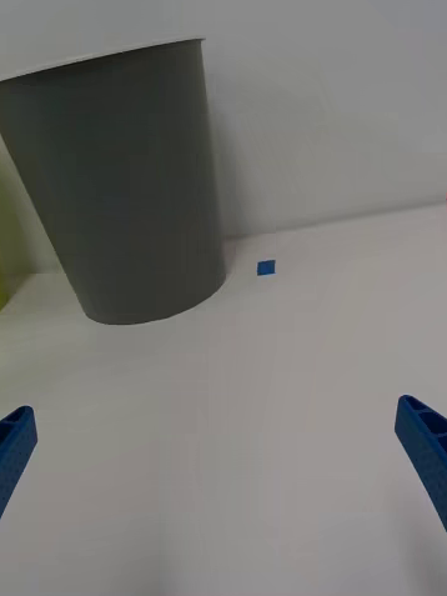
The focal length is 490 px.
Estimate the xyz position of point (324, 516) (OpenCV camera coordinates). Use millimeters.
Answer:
(49, 106, 244)

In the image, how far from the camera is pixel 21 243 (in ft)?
2.095

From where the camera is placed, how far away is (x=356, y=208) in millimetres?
595

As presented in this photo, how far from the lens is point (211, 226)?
0.467m

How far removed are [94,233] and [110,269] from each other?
3.6cm

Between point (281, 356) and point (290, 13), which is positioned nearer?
point (281, 356)

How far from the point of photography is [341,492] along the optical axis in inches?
10.00

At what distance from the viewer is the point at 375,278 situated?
0.447m

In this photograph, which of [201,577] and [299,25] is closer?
[201,577]

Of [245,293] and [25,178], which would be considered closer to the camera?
[25,178]

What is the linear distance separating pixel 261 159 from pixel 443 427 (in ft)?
1.543

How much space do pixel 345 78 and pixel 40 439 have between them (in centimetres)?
46.5

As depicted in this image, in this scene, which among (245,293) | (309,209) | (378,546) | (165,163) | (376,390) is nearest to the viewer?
(378,546)

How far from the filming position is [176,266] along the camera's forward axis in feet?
1.456

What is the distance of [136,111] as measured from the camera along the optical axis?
370mm

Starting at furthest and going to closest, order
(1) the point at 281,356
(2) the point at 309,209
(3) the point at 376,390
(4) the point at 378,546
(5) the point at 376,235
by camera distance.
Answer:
(2) the point at 309,209 → (5) the point at 376,235 → (1) the point at 281,356 → (3) the point at 376,390 → (4) the point at 378,546

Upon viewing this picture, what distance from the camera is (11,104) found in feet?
1.186

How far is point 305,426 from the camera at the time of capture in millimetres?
300

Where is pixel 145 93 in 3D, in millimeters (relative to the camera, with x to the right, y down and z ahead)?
(-60, -157, 367)

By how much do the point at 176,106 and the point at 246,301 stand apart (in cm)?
18.2

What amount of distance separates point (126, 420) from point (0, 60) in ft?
1.440

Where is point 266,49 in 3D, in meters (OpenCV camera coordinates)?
(0.047, -0.269, 0.514)

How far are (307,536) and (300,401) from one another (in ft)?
0.318
